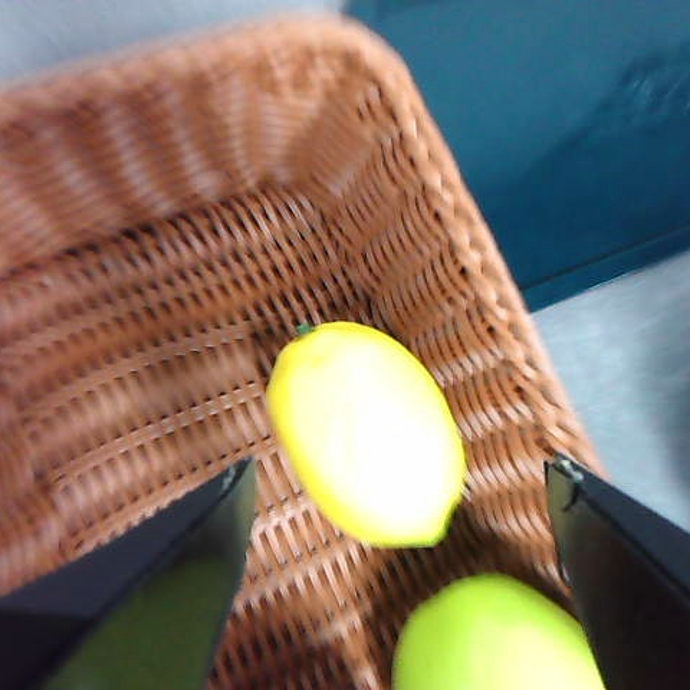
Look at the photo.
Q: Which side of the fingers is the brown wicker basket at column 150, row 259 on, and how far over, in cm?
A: left by 9.5
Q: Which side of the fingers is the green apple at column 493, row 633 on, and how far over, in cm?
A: right by 2.6
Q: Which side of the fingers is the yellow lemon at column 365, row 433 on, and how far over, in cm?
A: left by 1.1
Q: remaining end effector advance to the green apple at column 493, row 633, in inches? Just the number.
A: 1.2
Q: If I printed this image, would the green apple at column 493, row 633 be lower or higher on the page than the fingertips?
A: Lower.
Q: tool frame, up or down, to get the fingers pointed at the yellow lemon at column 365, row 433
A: down
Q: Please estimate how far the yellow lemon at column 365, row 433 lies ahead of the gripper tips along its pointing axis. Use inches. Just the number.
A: 2.4
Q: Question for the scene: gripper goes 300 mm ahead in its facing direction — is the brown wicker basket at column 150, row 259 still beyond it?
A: No.
